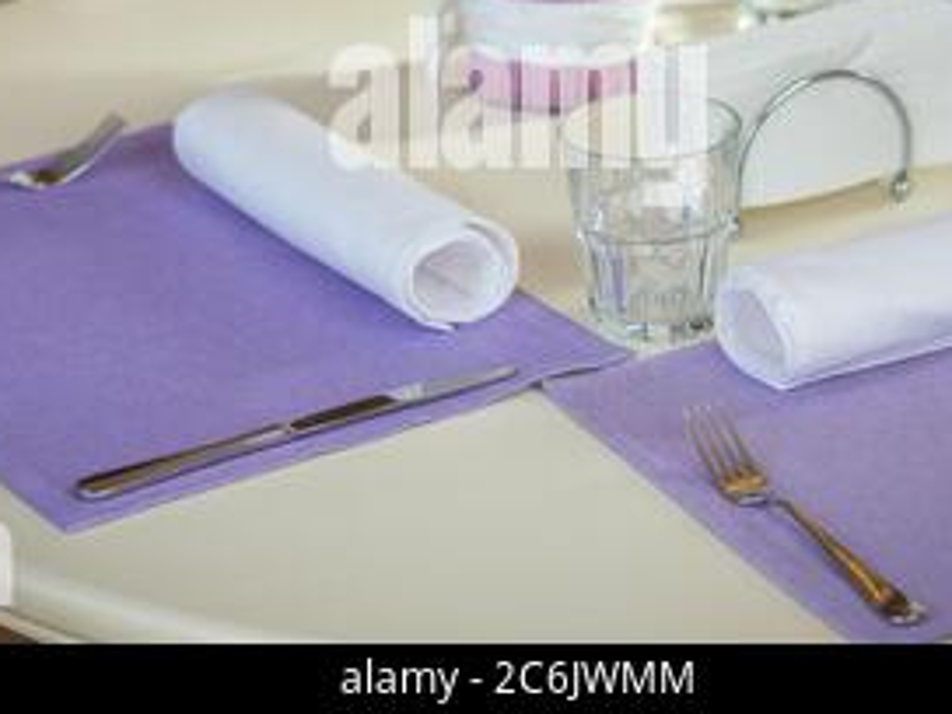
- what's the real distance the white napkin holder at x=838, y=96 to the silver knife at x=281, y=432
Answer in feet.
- Around 1.1 ft.
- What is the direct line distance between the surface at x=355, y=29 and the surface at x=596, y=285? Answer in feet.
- Around 1.2 ft.
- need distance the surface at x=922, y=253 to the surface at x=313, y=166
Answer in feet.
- Around 1.0 ft.
